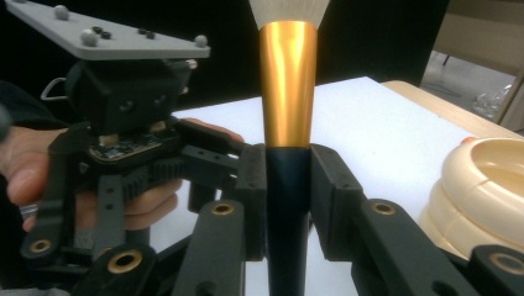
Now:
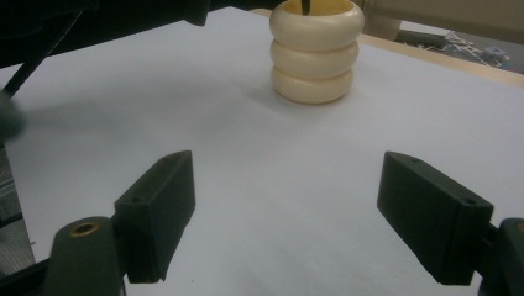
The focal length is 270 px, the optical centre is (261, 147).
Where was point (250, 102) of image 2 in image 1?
hidden
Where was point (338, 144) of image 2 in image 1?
out of view
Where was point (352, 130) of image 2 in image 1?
out of view
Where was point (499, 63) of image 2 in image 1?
out of view
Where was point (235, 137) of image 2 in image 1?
out of view
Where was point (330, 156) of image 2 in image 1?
out of view
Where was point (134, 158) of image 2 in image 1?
out of view
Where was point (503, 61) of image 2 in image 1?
out of view
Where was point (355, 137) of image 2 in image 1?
out of view
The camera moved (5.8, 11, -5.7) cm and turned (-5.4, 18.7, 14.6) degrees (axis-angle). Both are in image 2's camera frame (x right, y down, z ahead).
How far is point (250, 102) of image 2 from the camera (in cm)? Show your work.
In image 1: hidden, so can't triangulate
Estimated depth: about 33.7 cm
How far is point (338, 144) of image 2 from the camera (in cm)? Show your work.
In image 1: out of view, so can't triangulate
Estimated depth: about 27.3 cm
